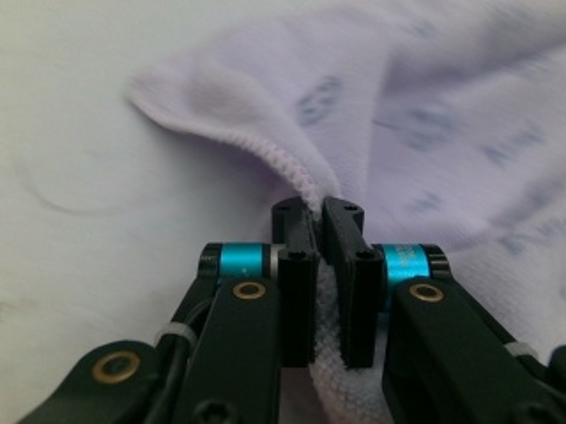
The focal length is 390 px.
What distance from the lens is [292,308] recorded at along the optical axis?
78 mm

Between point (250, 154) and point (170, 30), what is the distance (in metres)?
0.093

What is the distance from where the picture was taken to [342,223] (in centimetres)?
8.7

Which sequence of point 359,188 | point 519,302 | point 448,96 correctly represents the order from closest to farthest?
1. point 519,302
2. point 359,188
3. point 448,96

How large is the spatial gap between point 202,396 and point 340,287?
0.040 metres

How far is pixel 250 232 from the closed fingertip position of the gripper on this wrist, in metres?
0.017

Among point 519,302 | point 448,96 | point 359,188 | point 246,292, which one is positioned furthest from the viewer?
point 448,96

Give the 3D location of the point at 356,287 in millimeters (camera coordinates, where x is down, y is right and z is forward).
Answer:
(15, 14, 74)

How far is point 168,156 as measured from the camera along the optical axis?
139 mm

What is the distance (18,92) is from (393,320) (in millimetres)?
161

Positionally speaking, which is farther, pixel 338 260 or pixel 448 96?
pixel 448 96

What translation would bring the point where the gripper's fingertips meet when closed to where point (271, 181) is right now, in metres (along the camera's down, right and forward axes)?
(-0.017, -0.011, 0.008)

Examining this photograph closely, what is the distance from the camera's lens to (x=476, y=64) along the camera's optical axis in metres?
0.180

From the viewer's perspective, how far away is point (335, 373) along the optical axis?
0.267 feet

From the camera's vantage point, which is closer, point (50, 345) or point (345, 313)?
point (345, 313)

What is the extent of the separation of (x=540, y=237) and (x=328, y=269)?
69mm

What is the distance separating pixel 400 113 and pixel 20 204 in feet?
0.474

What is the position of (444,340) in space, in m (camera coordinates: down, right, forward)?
(0.020, 0.025, 0.059)

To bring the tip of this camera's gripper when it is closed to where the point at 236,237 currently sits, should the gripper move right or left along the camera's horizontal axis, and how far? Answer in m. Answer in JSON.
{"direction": "left", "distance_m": 0.022}

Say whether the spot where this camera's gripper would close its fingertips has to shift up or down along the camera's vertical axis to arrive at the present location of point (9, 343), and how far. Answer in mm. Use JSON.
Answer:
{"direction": "down", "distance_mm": 27}

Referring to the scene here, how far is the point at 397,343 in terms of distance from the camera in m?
0.070

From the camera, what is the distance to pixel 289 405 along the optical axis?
0.083 meters

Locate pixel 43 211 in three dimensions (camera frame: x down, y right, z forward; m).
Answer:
(0.000, -0.077, 0.121)

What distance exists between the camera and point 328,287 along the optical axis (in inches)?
3.50

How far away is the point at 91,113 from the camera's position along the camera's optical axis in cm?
14.6

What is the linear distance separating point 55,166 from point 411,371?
12.7cm

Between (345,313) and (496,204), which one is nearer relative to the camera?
(345,313)
